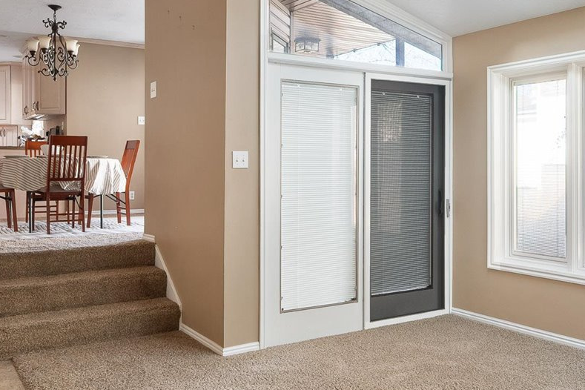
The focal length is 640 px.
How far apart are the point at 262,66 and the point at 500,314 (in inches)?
98.4

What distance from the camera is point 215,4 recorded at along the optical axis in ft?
13.2

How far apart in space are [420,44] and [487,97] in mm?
645

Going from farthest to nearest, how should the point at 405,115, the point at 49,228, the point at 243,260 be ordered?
the point at 49,228
the point at 405,115
the point at 243,260

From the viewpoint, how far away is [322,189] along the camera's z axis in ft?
14.5

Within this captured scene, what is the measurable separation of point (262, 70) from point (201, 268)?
1.35 meters

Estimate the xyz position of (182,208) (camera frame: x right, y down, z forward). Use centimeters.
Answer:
(-76, 9, 451)

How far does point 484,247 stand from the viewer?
4.78 meters

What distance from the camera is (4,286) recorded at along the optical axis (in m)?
4.27

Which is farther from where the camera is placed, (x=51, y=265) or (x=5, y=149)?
(x=5, y=149)

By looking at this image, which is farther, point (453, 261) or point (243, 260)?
point (453, 261)

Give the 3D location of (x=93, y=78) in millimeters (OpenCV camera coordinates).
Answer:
(-2549, -1505, 8252)

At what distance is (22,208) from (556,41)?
21.2 feet

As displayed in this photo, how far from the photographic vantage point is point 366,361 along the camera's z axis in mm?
3862

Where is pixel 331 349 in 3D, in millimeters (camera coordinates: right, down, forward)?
(249, 973, 4107)

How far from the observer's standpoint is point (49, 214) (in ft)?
19.3

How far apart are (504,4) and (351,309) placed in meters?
2.34

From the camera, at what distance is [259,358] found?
3918 millimetres

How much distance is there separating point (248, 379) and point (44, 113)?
6.25m

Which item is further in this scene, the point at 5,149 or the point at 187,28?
the point at 5,149

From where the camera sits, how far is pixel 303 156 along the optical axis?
4.33 m

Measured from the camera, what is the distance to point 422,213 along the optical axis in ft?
16.2

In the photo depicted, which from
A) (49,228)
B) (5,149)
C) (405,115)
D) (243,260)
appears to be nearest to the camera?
(243,260)
